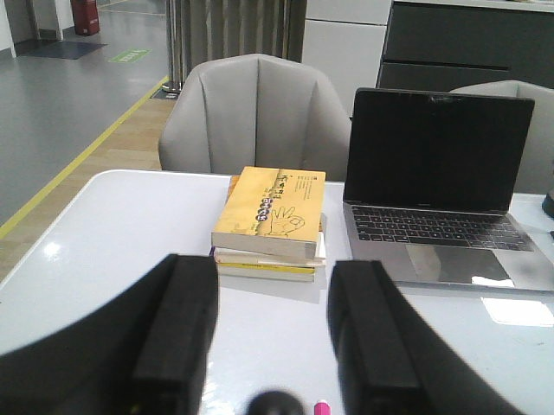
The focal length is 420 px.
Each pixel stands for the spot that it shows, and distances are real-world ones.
Length of the straight line joining the point at (x=506, y=277) and the point at (x=515, y=83)?
Answer:
24.7 in
Roughly how far is the point at (x=135, y=382) from the point at (x=442, y=195) in the actual scene?
Answer:
30.3 in
If I'm looking through this camera, how far away is the point at (x=115, y=348)?
Answer:
2.8 in
Could you estimate how far the point at (x=442, y=195) is from the camera?
Answer:
30.4 in
What's the 3D distance the point at (x=505, y=214) to the point at (x=115, y=348)?
Answer:
32.6 in
Does the gap between the lens and the point at (x=506, y=277) exceed 60 in?
Answer:
nope
Determine whether the point at (x=505, y=214) or the point at (x=381, y=354) is closer to the camera.
Answer:
the point at (x=381, y=354)
Which is further into the scene, the point at (x=515, y=83) or the point at (x=135, y=382)?
Answer:
the point at (x=515, y=83)
